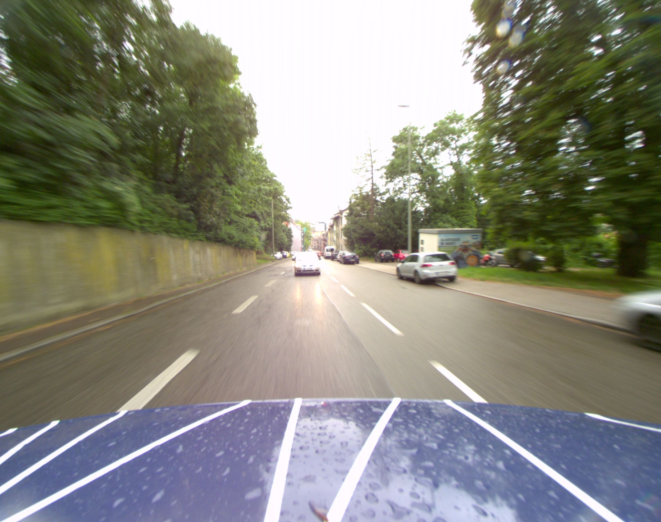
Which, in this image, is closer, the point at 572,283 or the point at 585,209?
the point at 585,209

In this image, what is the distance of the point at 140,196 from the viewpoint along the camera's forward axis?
9898mm

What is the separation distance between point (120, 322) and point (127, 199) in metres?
3.77

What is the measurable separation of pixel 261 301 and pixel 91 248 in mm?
5289

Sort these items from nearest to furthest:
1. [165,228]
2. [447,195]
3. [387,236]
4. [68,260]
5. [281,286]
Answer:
[68,260], [165,228], [281,286], [387,236], [447,195]

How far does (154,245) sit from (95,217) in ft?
11.7

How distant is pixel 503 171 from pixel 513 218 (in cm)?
297

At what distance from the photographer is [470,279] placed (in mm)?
15521

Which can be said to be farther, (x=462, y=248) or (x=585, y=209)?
(x=462, y=248)

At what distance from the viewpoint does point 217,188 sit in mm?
21452

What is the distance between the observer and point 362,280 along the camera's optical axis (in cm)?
1681

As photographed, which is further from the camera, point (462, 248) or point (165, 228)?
point (462, 248)

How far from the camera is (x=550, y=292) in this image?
1189 centimetres

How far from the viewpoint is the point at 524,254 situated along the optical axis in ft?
63.3

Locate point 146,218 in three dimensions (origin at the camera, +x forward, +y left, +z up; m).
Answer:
(10.18, 6.94, 1.58)

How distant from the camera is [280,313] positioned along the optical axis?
25.8ft

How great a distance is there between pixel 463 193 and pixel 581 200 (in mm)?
31502

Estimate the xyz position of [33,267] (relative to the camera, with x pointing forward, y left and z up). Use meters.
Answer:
(5.76, 6.60, -0.16)

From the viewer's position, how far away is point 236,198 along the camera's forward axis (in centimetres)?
2590

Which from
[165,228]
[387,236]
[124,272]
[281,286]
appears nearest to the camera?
[124,272]

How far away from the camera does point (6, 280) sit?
519cm

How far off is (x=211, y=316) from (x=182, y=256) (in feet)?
23.7

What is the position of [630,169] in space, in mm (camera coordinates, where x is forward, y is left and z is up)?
(11462, -10438, 3228)
